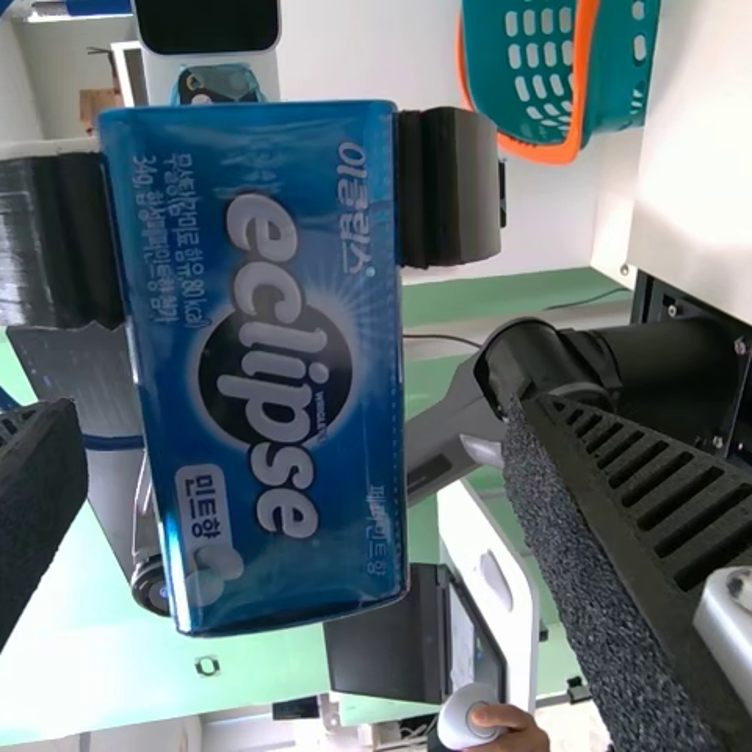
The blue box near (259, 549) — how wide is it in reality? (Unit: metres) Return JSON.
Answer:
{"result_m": 0.037}
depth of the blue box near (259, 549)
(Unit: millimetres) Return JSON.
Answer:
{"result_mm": 93}
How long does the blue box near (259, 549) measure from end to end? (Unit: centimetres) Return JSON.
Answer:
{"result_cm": 7.6}
